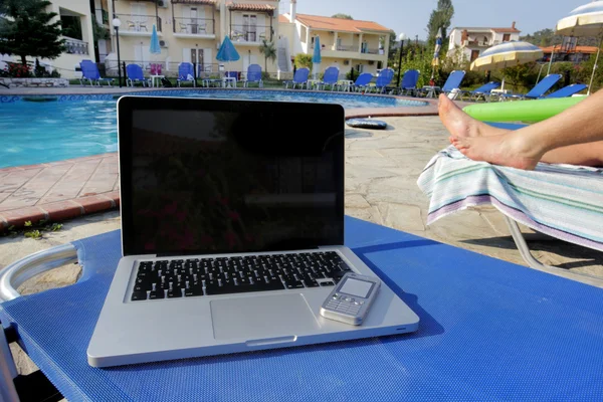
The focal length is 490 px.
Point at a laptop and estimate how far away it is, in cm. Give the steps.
Position in the image: (229, 232)
Edges: (199, 356), (259, 103)
Size in the image = sqrt((259 - 199)^2 + (356 - 103)^2) = 260 px
Actual size ≈ 31.5 cm
Depth = focal length * actual size / size in the image = 490 * 31.5 / 260 = 59.4 cm
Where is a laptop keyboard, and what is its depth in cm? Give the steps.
Position in the image: (236, 275)
Edges: (136, 281), (349, 267)
Size in the image = sqrt((349 - 136)^2 + (281 - 267)^2) = 213 px
Actual size ≈ 24.4 cm
Depth = focal length * actual size / size in the image = 490 * 24.4 / 213 = 56.1 cm
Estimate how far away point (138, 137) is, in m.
0.586
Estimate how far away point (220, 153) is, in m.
0.605
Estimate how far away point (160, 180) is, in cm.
59.2
